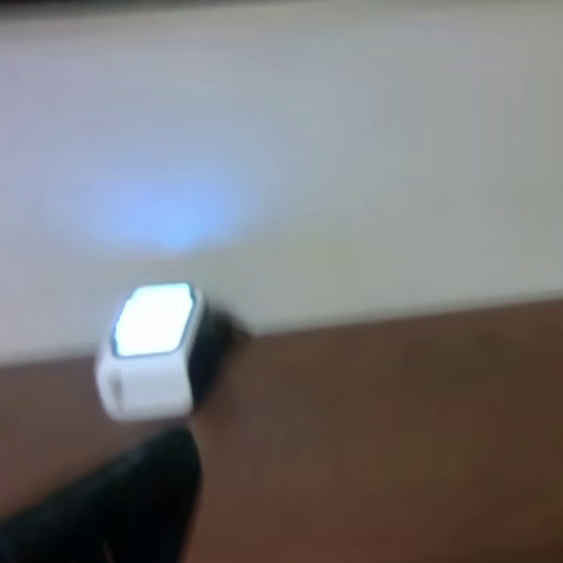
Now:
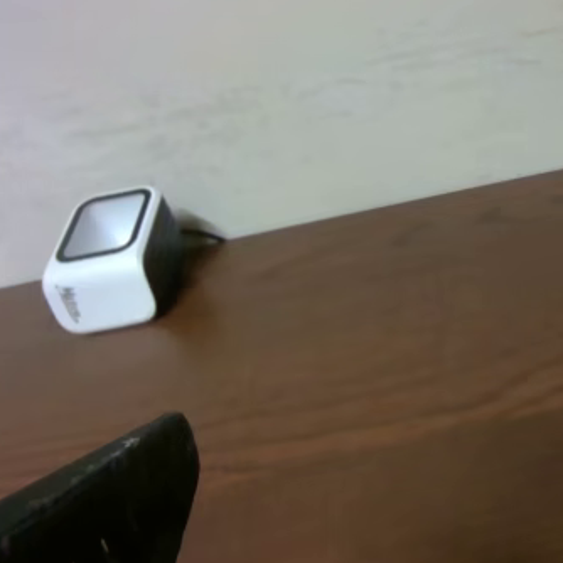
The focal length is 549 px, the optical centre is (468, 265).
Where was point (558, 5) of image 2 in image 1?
[562, 167]
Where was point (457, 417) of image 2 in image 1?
[452, 544]
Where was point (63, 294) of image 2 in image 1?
[114, 386]
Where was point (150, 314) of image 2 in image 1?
[187, 411]
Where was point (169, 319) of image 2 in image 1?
[200, 413]
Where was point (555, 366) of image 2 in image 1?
[535, 504]
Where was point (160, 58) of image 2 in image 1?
[220, 182]
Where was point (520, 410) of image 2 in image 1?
[504, 543]
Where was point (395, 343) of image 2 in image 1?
[401, 464]
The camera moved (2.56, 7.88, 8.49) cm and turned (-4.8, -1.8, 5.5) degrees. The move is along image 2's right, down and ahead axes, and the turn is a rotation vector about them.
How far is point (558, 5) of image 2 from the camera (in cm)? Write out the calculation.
Same point in image 1: (562, 167)
Lens distortion: small
Without the rotation = (562, 167) rotated by (4.8, 1.8, -5.5) degrees = (570, 108)
Disparity in y = 108 - 5 = 103 px
Pixels from centre = 108 - 265 = -157 px
Depth = (focal length * move down - pixels from centre * move ahead) / disparity = (549 * 7.88 - (-157) * 8.49) / 103 = (4326.12 - (-1332.93)) / 103 = 5659.05 / 103 = 54.9 cm
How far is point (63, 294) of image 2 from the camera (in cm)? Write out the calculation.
Same point in image 1: (114, 386)
Lens distortion: too large to triangulate
Depth ~ 44.9 cm
